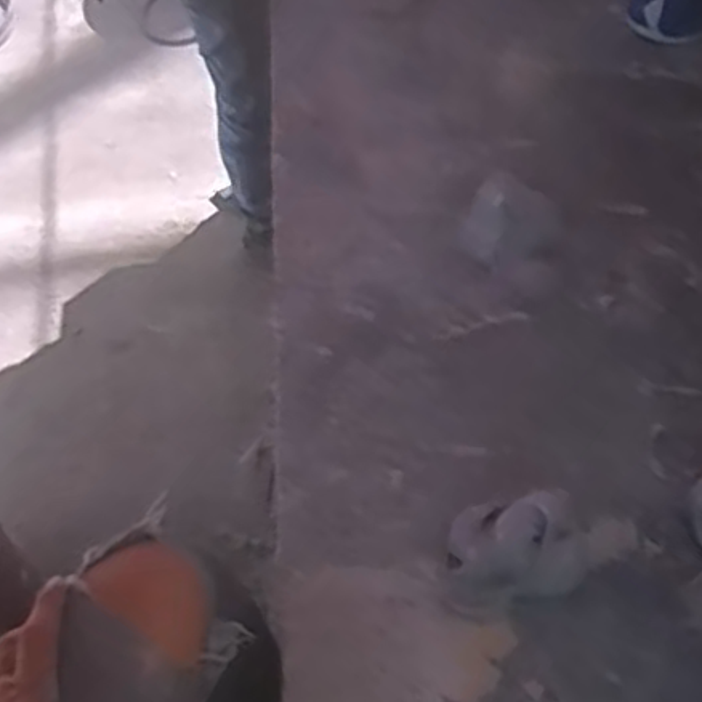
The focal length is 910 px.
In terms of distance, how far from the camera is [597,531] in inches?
27.23

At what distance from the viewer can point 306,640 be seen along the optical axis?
67.5 cm

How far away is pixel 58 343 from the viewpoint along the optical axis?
1.788 m

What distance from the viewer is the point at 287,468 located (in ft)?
2.442

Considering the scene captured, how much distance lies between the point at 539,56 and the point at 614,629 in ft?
1.974

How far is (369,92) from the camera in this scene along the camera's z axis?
94.7cm

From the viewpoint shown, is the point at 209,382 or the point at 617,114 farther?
the point at 209,382

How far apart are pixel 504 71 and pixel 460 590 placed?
55.5 cm

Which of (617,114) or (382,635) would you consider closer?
(382,635)

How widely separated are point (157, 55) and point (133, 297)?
2.263 feet

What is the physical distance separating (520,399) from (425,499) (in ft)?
0.402

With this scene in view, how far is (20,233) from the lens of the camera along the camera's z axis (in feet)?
6.404

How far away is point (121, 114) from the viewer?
7.010 ft

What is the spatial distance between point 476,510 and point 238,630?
0.206m

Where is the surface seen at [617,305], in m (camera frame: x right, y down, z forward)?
(0.239, -0.040, 0.804)

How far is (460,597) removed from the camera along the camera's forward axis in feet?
2.208

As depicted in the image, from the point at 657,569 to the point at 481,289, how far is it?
0.961 feet

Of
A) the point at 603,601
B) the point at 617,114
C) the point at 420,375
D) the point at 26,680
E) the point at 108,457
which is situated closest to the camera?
the point at 26,680

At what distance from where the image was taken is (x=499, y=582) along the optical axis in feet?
2.187

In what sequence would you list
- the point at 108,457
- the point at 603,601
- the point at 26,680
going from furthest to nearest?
the point at 108,457
the point at 603,601
the point at 26,680

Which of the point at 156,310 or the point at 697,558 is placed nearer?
the point at 697,558

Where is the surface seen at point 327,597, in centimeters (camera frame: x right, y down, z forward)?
(-1.8, 19.0, 69.0)

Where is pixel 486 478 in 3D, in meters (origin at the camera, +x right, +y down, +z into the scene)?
(0.110, 0.104, 0.725)
